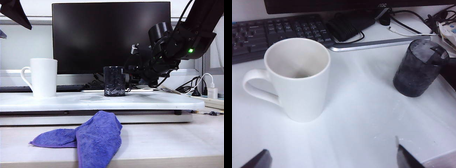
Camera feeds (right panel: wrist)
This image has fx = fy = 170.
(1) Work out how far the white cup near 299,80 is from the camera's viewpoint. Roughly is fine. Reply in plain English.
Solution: About 20 cm.
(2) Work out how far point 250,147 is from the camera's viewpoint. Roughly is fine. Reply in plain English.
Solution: About 26 cm.
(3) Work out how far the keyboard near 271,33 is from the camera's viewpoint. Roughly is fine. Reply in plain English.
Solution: About 40 cm.
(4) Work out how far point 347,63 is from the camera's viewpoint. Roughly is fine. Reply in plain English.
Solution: About 41 cm.
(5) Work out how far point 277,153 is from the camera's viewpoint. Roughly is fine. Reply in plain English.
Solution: About 26 cm.
